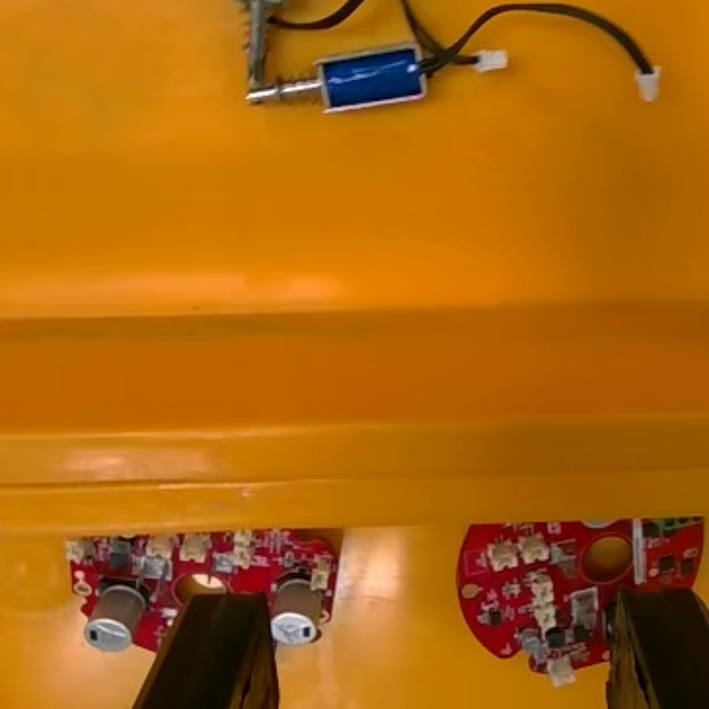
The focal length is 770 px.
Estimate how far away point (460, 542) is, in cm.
27.2
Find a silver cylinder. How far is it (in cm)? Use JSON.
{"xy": [115, 620], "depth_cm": 25.3}
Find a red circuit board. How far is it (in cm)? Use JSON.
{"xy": [164, 569], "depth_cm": 26.3}
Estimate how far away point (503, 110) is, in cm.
23.1
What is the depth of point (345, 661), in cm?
28.7
